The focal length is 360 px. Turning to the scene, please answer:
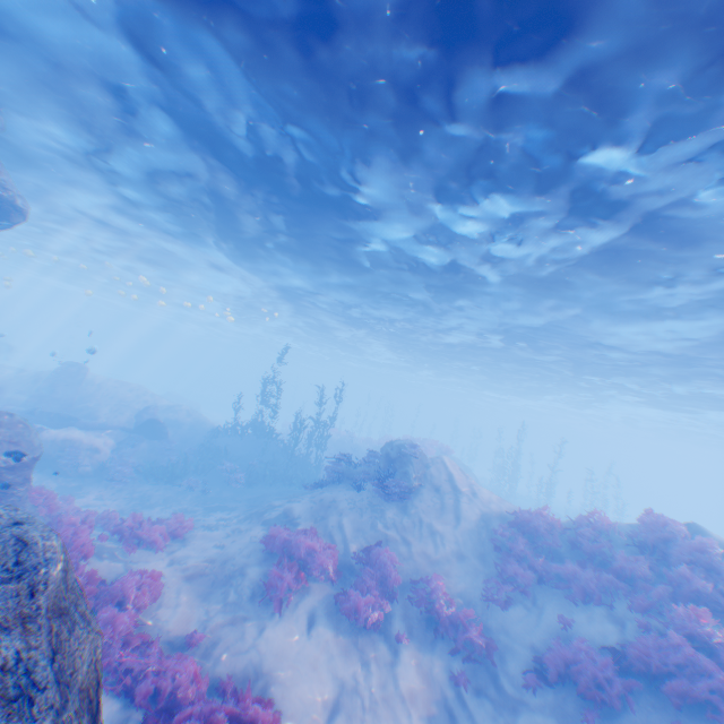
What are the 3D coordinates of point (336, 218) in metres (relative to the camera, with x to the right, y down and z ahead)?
(-1.02, -5.71, 14.45)

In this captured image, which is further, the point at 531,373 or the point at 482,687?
the point at 531,373

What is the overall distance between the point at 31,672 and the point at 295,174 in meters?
12.8

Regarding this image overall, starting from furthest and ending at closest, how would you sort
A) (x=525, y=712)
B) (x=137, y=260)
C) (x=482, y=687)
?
(x=137, y=260)
(x=482, y=687)
(x=525, y=712)

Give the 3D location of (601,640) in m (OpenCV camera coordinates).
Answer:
(6.26, 7.29, 9.47)

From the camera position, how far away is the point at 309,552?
11.3m

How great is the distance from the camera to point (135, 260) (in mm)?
28906

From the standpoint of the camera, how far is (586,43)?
6305mm

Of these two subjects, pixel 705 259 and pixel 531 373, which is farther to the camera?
pixel 531 373

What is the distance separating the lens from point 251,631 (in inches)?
350

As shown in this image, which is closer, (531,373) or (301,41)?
(301,41)

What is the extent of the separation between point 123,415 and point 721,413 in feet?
154

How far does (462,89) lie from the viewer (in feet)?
25.3

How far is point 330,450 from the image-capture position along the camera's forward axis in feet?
108

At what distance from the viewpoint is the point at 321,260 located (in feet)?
63.0

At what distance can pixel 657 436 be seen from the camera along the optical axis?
56.5 m

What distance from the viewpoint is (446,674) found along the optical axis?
30.3ft

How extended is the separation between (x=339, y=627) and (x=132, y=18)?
50.2 feet

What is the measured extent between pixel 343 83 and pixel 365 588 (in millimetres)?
13272

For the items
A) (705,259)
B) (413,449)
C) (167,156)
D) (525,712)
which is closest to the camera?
(525,712)

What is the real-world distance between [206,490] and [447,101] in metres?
20.2

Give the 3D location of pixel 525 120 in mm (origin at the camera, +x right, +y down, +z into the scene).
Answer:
(3641, -5379, 8062)

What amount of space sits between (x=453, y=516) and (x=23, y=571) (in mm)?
13051
